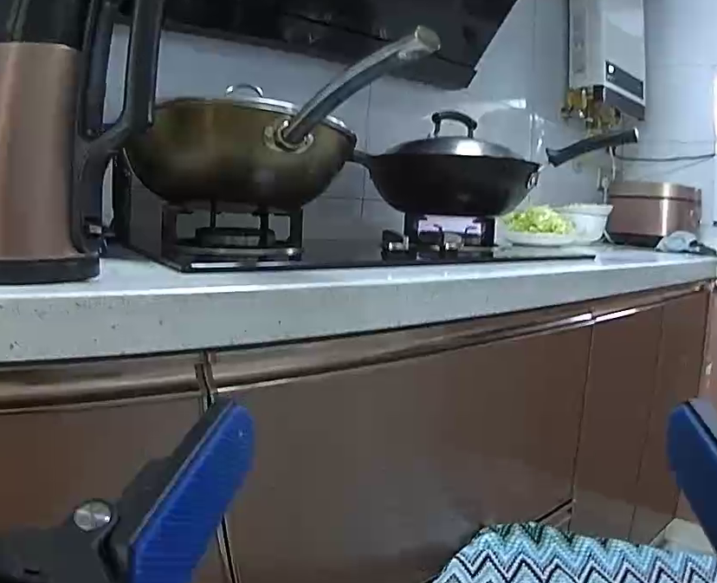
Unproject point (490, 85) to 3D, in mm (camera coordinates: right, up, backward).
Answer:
(346, 560, -1330)

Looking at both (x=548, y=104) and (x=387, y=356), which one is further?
(x=548, y=104)

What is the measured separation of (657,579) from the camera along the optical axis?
1.576 feet

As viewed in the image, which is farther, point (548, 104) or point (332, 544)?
point (548, 104)

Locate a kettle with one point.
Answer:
(36, 117)

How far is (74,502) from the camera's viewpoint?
338mm

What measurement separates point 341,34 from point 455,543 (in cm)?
91.0

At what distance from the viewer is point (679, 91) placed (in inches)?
60.66

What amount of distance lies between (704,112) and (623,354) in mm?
1241

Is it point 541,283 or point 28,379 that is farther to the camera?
point 541,283

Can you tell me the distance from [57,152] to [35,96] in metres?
0.047

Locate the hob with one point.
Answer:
(353,252)

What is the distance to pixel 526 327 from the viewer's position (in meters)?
0.626

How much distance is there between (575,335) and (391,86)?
0.732 m

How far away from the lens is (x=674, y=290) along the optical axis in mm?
905

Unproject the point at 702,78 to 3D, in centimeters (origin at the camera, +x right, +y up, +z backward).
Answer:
(118.6, 74.8, -146.3)

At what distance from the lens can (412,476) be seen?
53.8cm

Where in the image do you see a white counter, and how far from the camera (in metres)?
(208, 292), 0.387 metres

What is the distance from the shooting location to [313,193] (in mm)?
684

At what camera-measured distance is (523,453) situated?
65.6cm
